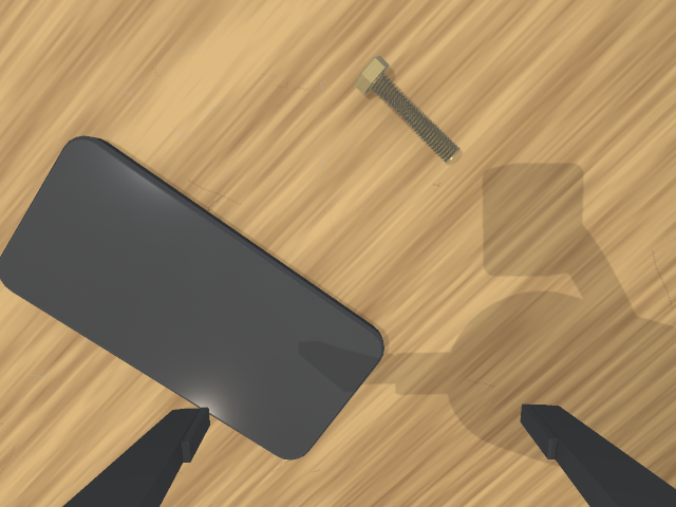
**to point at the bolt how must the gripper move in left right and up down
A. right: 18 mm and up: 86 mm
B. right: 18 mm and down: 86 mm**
A.

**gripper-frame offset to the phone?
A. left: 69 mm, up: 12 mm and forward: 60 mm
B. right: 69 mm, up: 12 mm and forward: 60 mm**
A.

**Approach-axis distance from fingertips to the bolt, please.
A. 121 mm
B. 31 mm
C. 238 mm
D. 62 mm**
D.

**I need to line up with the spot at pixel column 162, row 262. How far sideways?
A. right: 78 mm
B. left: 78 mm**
B.

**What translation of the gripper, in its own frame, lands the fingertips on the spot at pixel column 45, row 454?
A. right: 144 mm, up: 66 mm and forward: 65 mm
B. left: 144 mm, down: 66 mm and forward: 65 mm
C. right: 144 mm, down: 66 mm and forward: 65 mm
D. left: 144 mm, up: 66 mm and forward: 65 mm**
B.

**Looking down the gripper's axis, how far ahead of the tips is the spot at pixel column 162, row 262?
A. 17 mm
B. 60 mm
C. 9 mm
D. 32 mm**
B.

